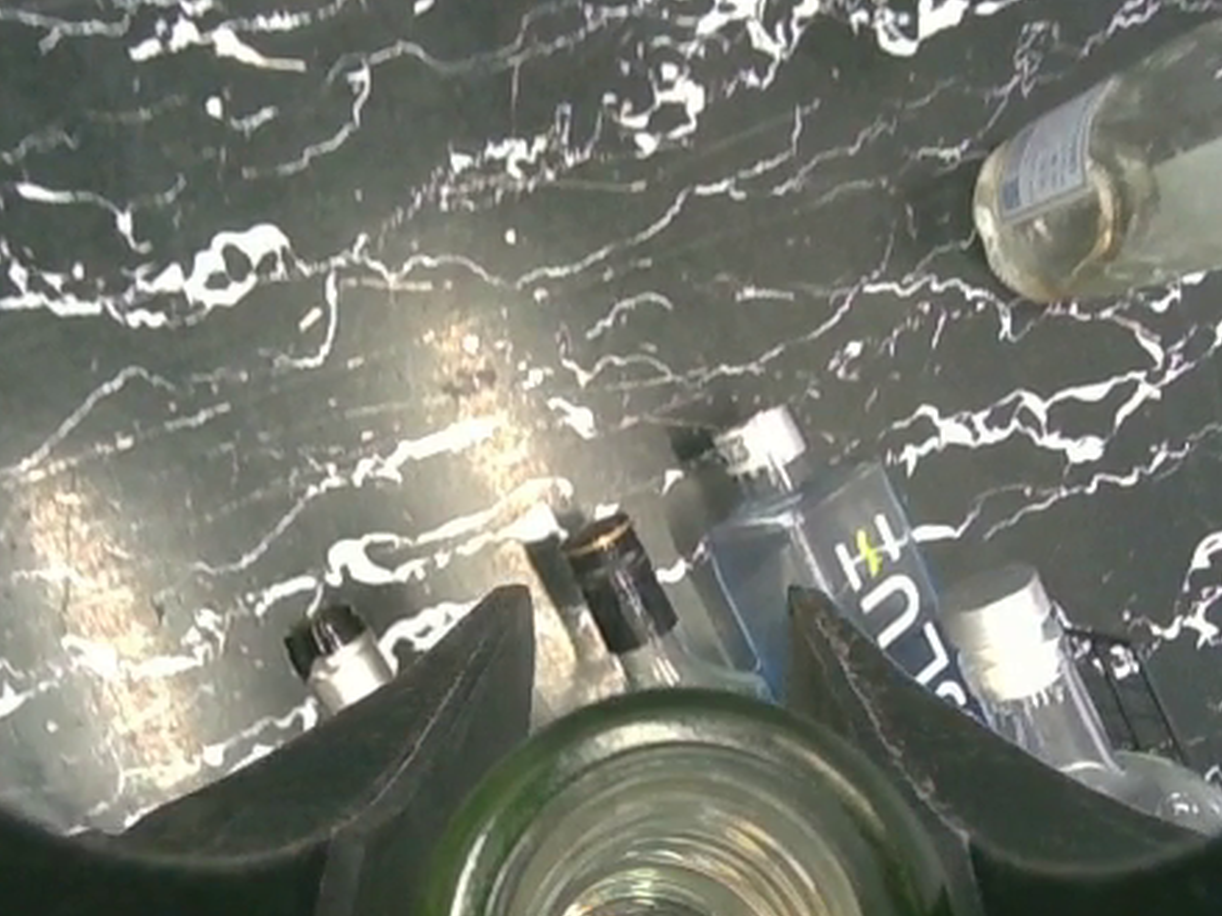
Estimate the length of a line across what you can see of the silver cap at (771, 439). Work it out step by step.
Physical size ≈ 3.2 cm
Edge pixels: (724, 464), (798, 426)
Size in the image = √((798 - 724)² + (464 - 426)²) = 83 px
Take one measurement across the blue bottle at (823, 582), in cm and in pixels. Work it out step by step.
Physical size ≈ 7.6 cm
Edge pixels: (736, 616), (915, 547)
Size in the image = √((915 - 736)² + (616 - 547)²) = 192 px
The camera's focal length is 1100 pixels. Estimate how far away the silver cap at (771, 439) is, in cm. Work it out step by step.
Depth = focal length · physical size / size in the image = 1100 · 3.2 / 83 = 42.4 cm
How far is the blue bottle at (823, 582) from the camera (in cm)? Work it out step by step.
Depth = focal length · physical size / size in the image = 1100 · 7.6 / 192 = 43.5 cm
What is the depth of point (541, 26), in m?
0.47
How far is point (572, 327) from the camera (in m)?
0.47
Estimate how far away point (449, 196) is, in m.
0.46
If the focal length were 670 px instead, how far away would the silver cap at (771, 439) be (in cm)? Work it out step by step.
Depth = focal length · physical size / size in the image = 670 · 3.2 / 83 = 25.8 cm
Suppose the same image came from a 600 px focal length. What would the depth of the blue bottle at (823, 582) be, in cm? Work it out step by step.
Depth = focal length · physical size / size in the image = 600 · 7.6 / 192 = 23.8 cm
